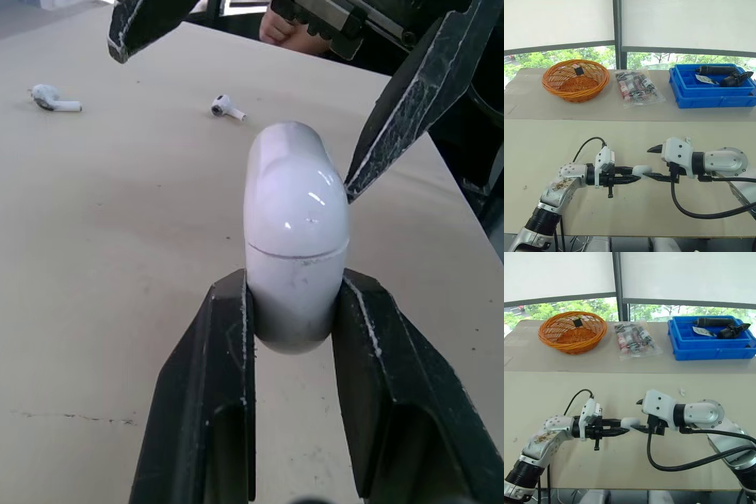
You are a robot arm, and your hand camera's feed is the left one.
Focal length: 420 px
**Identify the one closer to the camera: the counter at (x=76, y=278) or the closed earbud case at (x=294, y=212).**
the closed earbud case

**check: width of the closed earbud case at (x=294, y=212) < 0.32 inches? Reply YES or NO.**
NO

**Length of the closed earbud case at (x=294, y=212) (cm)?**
5.0 centimeters

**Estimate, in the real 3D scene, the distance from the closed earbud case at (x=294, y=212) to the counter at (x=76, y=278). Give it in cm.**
11.4 centimeters

